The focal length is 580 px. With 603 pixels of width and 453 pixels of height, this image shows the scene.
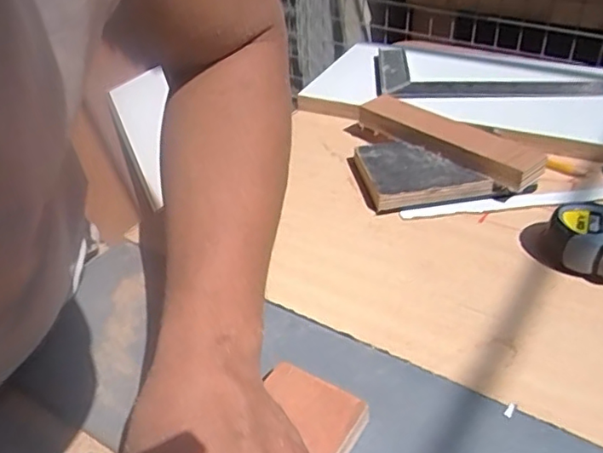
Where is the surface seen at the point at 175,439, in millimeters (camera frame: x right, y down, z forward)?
(-59, 101, 276)

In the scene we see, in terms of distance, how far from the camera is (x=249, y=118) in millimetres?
362

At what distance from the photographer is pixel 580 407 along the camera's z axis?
0.37 metres

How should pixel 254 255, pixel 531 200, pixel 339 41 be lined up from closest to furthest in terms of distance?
pixel 254 255 < pixel 531 200 < pixel 339 41

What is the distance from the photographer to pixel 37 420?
0.39 meters

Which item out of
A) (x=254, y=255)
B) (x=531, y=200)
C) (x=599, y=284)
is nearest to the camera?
(x=254, y=255)

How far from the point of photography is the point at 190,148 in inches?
14.40

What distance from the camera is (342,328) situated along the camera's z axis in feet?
1.41

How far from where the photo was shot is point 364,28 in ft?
6.24

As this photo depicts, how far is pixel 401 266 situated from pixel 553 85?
0.36 meters

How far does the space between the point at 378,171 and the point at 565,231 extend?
17.6 centimetres

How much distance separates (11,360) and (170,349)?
11.7 centimetres

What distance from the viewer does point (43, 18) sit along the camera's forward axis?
0.786 ft

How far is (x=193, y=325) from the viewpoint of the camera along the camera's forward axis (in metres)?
0.31

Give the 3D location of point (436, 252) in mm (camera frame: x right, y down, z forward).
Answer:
(115, 22, 500)

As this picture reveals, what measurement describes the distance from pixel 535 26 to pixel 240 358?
1.21 meters

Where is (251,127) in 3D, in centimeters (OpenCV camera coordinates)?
(-3.1, -6.1, 36.2)

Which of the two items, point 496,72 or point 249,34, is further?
point 496,72

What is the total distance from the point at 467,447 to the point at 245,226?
0.612 ft

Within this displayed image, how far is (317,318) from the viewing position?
0.44m

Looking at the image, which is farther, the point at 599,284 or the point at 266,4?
the point at 599,284

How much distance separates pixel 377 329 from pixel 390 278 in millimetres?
56

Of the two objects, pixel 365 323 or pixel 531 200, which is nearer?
pixel 365 323
